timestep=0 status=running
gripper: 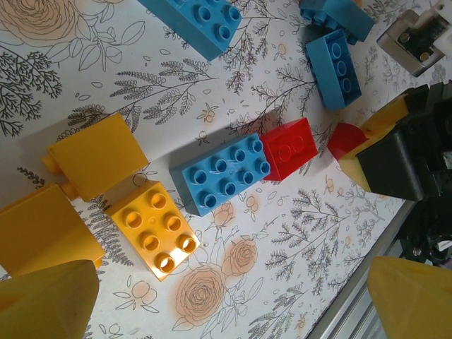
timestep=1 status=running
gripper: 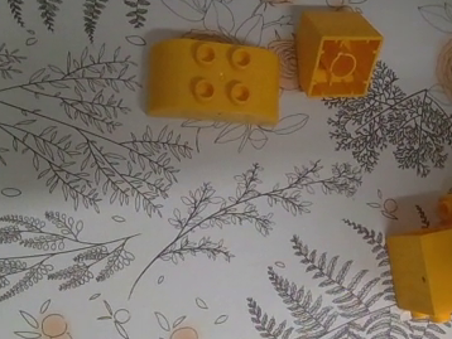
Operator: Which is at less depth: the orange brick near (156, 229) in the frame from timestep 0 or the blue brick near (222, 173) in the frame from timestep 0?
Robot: The orange brick
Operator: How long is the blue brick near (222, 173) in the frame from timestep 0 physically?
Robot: Roughly 6.6 cm
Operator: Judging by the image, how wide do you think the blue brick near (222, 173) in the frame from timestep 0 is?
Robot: Roughly 3.1 cm
